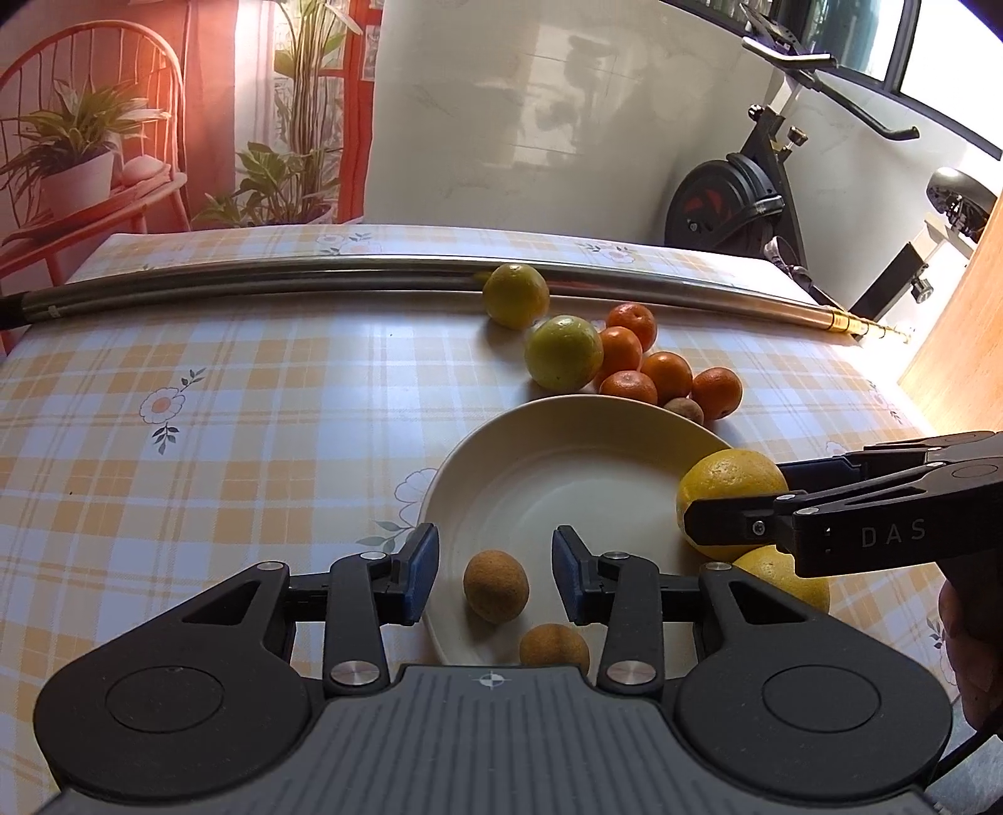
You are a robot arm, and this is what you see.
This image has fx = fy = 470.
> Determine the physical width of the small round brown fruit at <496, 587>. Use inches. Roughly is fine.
1 inch
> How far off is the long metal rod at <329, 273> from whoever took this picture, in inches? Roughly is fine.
13 inches
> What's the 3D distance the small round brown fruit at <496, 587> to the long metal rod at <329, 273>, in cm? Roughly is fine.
26 centimeters
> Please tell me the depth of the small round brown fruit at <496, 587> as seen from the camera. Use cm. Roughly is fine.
17 centimeters
